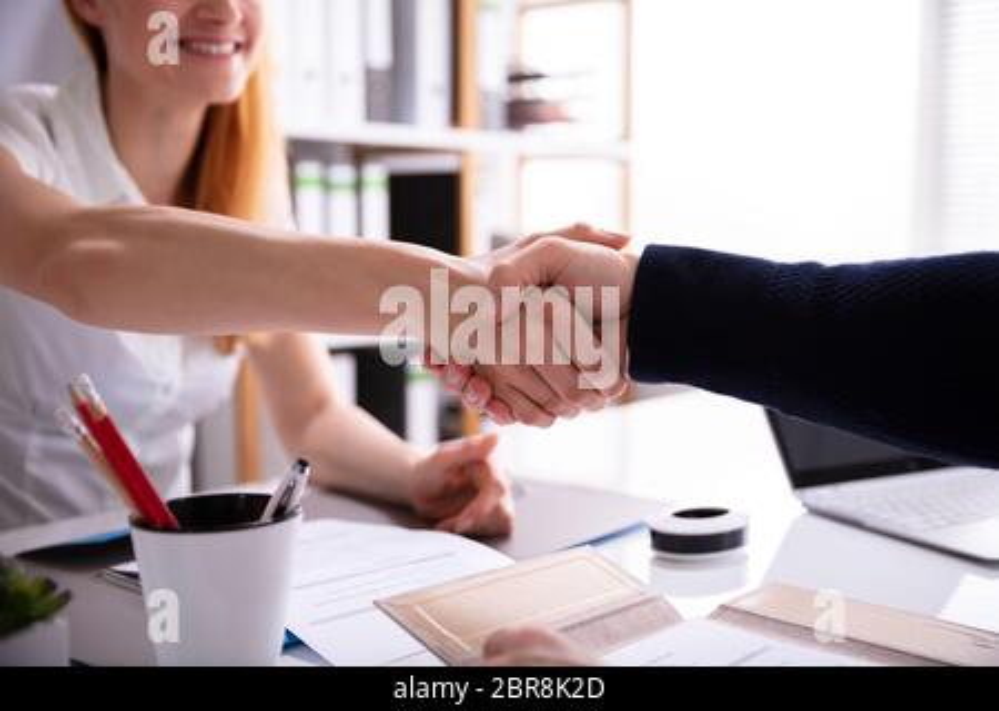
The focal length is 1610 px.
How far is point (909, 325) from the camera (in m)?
1.034
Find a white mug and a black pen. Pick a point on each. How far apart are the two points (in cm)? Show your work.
White mug: pixel (218, 581), depth ≈ 87.3 cm
Black pen: pixel (287, 492), depth ≈ 92.2 cm
Offset across the image ≈ 5.4 cm
Depth offset = 92.2 - 87.3 = 4.9 cm
Total distance = sqrt(offset across the image^2 + depth offset^2) = sqrt(5.4^2 + 4.9^2) = 7.3 cm
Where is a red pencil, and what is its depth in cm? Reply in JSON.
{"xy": [120, 454], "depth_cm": 88.1}
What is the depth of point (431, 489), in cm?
136.6
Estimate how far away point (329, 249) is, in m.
1.128
